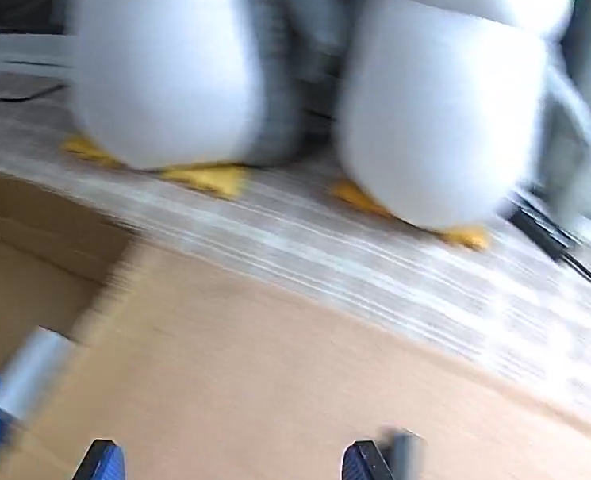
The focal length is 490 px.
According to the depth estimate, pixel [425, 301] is 11.1 inches from the camera.
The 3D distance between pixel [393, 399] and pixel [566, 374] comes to 4.6 inches.
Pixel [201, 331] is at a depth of 10.1 inches.
